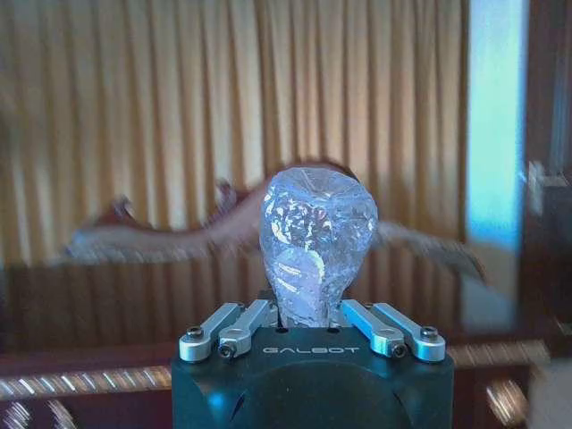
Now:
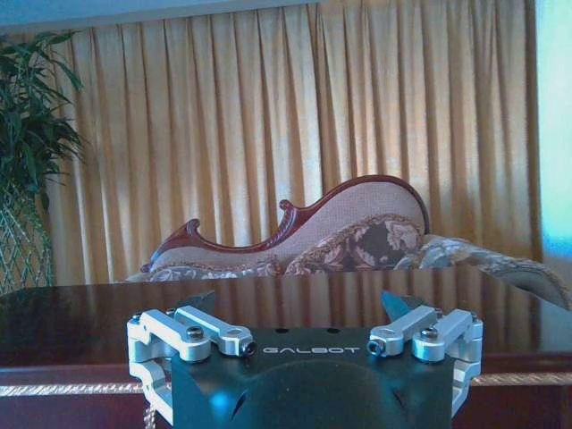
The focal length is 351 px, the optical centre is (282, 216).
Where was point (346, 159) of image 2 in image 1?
[288, 140]
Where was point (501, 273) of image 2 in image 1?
[431, 256]
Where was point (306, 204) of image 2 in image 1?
[246, 186]
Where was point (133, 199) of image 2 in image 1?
[55, 176]
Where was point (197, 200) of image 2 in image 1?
[129, 178]
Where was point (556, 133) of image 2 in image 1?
[483, 125]
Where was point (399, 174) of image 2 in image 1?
[340, 157]
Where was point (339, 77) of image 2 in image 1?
[283, 56]
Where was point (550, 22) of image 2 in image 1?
[482, 20]
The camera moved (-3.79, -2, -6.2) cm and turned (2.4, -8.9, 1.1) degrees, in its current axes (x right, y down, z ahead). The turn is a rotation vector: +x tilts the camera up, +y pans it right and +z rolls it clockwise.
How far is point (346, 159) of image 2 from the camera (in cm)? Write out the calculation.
Same point in image 1: (288, 140)
Lens distortion: small
Corrected for the turn = (288, 140) rotated by (-2.4, 8.9, -1.1) degrees = (342, 154)
Shift in y = 154 - 159 = -5 px, too small to triangulate
Depth by eye ≈ 256.5 cm
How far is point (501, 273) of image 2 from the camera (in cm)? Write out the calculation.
Same point in image 1: (431, 256)
Lens distortion: small
Corrected for the turn = (431, 256) rotated by (-2.4, 8.9, -1.1) degrees = (503, 271)
Shift in x = 503 - 501 = 2 px, too small to triangulate
Depth by eye ≈ 114.4 cm
